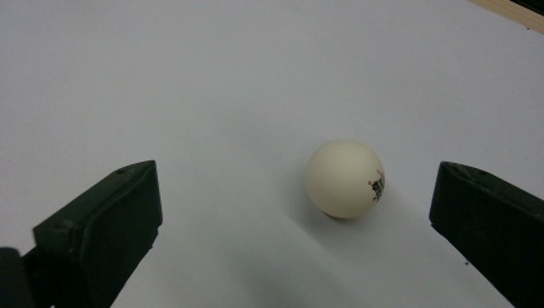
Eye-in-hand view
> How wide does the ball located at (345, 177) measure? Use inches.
1.5 inches wide.
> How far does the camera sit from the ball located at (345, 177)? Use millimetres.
126 millimetres.
